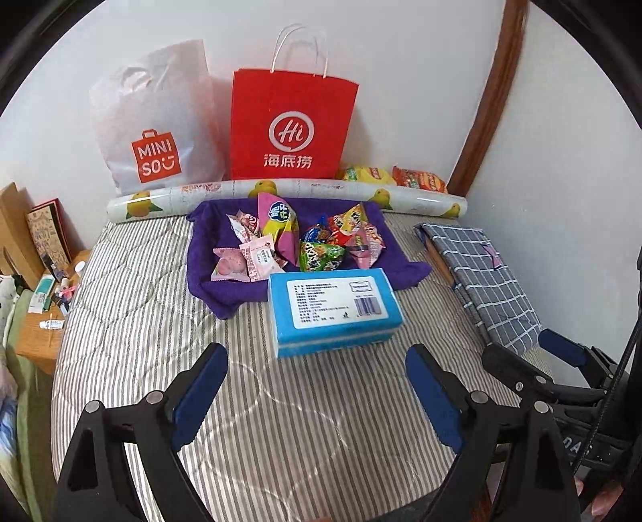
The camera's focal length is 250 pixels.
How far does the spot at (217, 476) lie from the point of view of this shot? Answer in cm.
The spot at (217, 476) has a depth from the camera of 18.1 cm.
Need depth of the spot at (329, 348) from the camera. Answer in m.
From the viewpoint of this photo, the spot at (329, 348) is 0.298 m away.
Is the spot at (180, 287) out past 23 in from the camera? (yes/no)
no
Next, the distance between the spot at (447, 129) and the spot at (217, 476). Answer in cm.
The estimated distance from the spot at (217, 476) to the spot at (447, 129) is 90.4 cm.
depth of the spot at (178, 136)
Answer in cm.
The spot at (178, 136) appears at a camera distance of 32.2 cm.
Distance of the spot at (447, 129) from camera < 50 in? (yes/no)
yes
